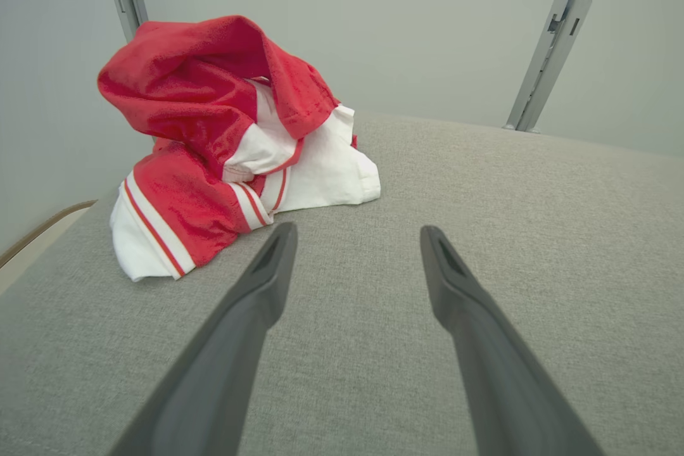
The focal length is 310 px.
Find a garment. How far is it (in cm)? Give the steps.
Pixel: (254, 157)
Endpoints: (170, 23), (253, 228)
Apparent size = sqrt((253 - 170)^2 + (228 - 23)^2) = 221 px
Actual size: about 16.3 cm
Depth = focal length * actual size / apparent size = 310 * 16.3 / 221 = 22.9 cm
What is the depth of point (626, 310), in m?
0.227
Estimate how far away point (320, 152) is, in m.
0.285
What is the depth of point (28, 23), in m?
0.468
